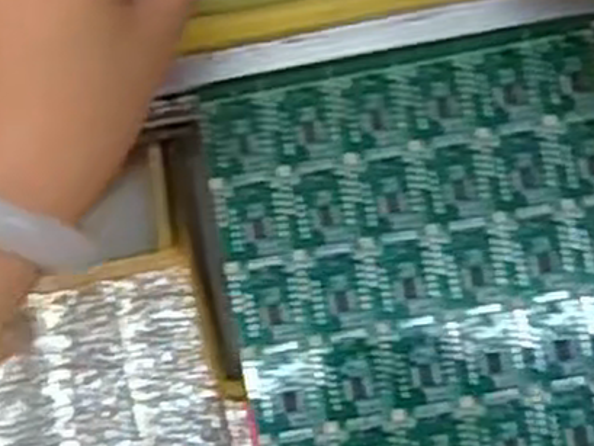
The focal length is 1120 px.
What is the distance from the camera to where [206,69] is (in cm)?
36.7

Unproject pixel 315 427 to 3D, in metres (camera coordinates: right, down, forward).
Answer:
(0.006, 0.065, 0.353)

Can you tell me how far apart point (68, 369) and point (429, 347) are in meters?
0.170

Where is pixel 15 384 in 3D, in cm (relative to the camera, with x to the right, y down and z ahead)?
(-11.5, 6.6, 45.7)

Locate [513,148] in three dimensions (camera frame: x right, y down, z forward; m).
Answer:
(0.070, -0.024, 0.363)

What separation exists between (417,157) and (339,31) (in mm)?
48

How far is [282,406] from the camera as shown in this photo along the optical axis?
354 millimetres

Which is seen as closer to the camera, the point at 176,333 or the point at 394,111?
the point at 394,111

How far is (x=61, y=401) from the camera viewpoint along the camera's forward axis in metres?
0.452

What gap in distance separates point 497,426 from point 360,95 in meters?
0.116

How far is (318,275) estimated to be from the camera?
0.360 meters

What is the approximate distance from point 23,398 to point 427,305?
0.187 metres

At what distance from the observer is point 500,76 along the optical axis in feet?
1.202

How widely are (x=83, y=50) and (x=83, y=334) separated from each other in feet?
0.674

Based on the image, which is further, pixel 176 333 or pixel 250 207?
pixel 176 333

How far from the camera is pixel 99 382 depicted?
17.86 inches

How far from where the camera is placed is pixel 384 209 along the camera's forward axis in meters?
0.362

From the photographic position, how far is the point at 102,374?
454 mm

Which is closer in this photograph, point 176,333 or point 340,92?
point 340,92

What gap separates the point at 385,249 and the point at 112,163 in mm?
105

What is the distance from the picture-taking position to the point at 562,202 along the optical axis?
360 millimetres
